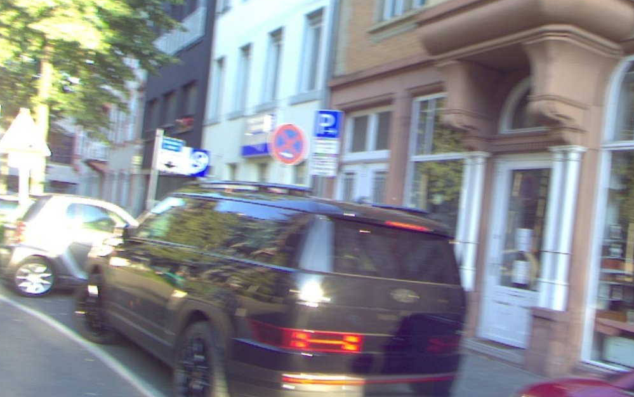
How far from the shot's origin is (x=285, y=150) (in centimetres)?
943

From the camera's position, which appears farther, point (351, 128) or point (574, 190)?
point (351, 128)

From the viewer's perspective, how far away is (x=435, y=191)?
11384mm

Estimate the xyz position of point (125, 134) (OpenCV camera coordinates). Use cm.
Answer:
(-969, -308, 3284)

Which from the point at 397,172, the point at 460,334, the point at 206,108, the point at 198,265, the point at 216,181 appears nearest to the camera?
the point at 460,334

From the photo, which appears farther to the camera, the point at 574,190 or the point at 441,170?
the point at 441,170

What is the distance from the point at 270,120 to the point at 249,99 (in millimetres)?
2190

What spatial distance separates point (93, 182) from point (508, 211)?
111 ft

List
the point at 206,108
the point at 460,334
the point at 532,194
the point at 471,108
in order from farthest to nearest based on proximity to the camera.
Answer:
1. the point at 206,108
2. the point at 532,194
3. the point at 471,108
4. the point at 460,334

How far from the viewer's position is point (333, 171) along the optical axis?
960 cm

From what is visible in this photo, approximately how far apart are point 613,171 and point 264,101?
11.2 m

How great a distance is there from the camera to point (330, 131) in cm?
966

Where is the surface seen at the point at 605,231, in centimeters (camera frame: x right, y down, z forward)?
(367, 40, 773)

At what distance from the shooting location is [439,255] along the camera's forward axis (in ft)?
15.3

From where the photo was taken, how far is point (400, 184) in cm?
1121

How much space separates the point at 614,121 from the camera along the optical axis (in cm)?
773

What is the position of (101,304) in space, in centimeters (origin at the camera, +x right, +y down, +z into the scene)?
(-226, 107, 669)

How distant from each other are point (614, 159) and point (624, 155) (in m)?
0.17

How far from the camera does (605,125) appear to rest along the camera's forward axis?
7.62 metres

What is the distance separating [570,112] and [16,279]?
797 centimetres

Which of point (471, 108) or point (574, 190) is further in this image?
point (471, 108)

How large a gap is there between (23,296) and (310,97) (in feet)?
24.8

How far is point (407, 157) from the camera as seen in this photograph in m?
11.2
